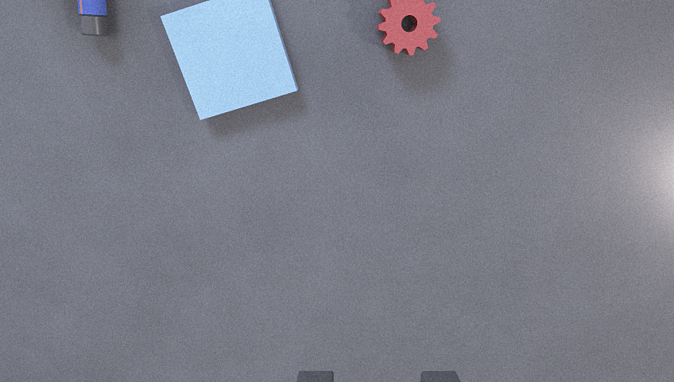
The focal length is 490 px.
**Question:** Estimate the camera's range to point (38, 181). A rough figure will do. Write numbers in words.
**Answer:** Thirteen inches

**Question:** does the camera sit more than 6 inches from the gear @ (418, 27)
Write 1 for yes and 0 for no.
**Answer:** 1

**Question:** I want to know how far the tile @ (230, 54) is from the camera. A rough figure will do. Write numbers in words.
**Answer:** Eleven inches

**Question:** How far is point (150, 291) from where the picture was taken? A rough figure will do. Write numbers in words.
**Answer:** Fourteen inches

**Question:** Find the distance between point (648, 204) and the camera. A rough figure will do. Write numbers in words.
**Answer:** Thirteen inches

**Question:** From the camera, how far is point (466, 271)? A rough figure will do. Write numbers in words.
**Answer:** Fourteen inches

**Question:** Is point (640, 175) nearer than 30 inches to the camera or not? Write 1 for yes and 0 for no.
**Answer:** 1

